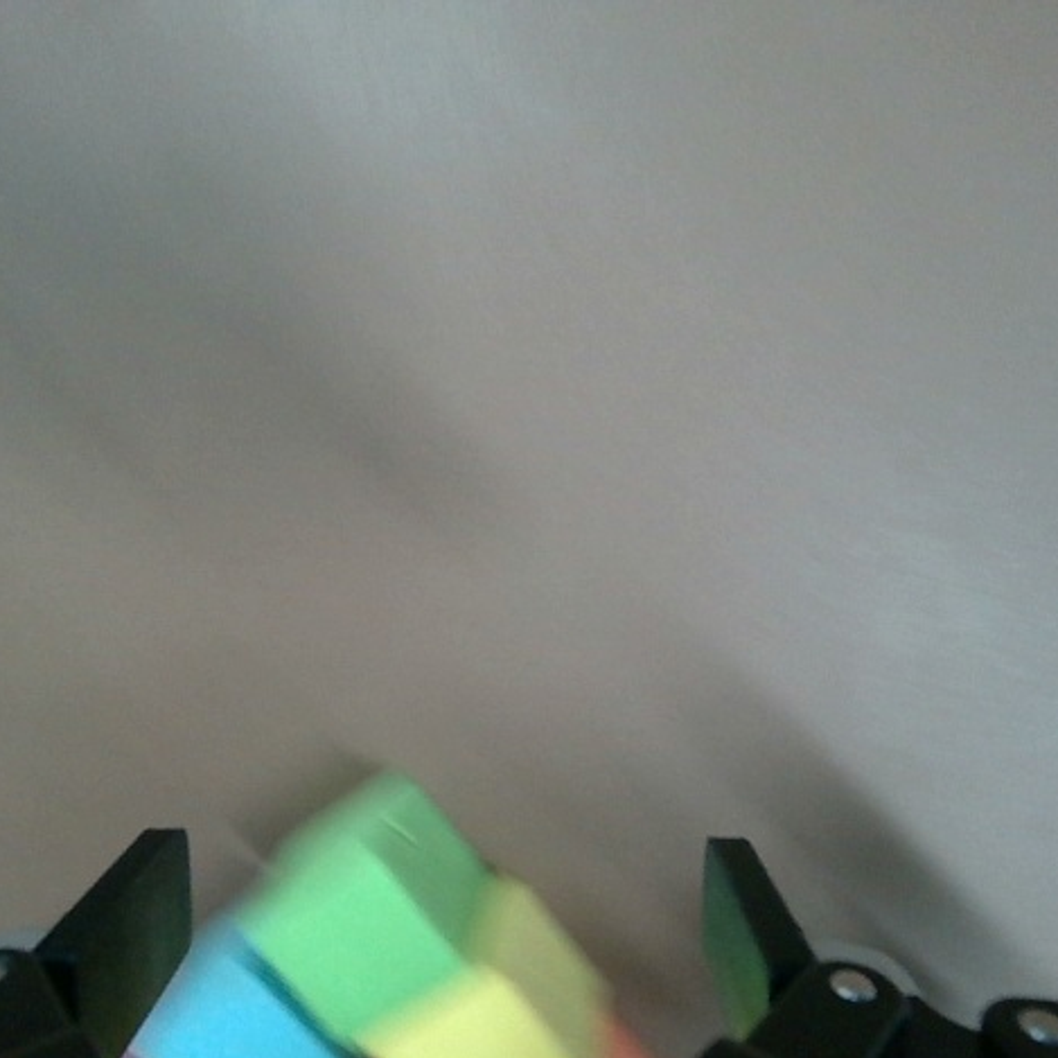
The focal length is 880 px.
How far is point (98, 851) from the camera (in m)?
0.38
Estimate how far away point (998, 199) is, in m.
0.30
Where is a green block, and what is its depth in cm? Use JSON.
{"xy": [364, 914], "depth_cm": 30.8}
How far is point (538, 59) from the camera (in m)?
0.31
